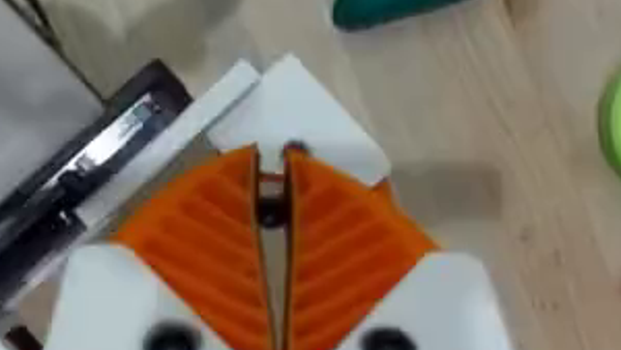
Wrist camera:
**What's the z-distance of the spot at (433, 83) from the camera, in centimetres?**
42.2 centimetres

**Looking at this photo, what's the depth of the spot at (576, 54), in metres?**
0.424 metres

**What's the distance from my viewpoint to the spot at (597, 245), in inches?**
16.7 inches

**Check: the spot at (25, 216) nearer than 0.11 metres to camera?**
no

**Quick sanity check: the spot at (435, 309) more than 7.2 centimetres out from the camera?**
yes

